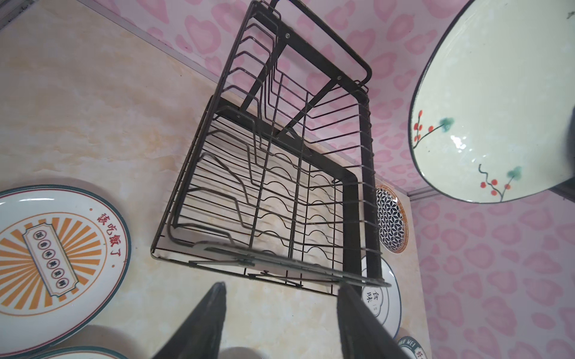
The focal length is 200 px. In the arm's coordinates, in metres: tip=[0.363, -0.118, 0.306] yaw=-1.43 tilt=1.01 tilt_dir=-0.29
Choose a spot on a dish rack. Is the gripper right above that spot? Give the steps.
Dish rack: pixel (252, 162)
Spot straight below the gripper: (178, 278)
Error right in the image ≈ 0.111 m
Error up in the image ≈ 0.222 m
Image right, in the arm's axes = (cos(yaw), sin(yaw)) = (cos(-1.43), sin(-1.43)) = (0.140, -0.990)
Image up, in the arm's axes = (-sin(yaw), cos(yaw)) = (0.990, 0.140)
Move = error right × image right + error up × image up = 0.111 × (0.140, -0.990) + 0.222 × (0.990, 0.140) = (0.235, -0.079) m
New position = tip + move = (0.363, -0.118) + (0.235, -0.079) = (0.598, -0.197) m
Distance to move = √(0.235² + (-0.079)²) = 0.248 m
Lined up (within 0.02 m)? 0.248 ≥ 0.02, so no
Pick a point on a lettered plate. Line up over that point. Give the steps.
Lettered plate: pixel (64, 236)
Spot straight below the gripper: (178, 278)
Error right in the image ≈ -0.146 m
Error up in the image ≈ 0.050 m
Image right, in the arm's axes = (cos(yaw), sin(yaw)) = (cos(-1.43), sin(-1.43)) = (0.140, -0.990)
Image up, in the arm's axes = (-sin(yaw), cos(yaw)) = (0.990, 0.140)
Move = error right × image right + error up × image up = -0.146 × (0.140, -0.990) + 0.050 × (0.990, 0.140) = (0.029, 0.152) m
New position = tip + move = (0.363, -0.118) + (0.029, 0.152) = (0.392, 0.034) m
Distance to move = √(0.029² + 0.152²) = 0.155 m
Lined up already (within 0.02 m)? 0.155 ≥ 0.02, so no
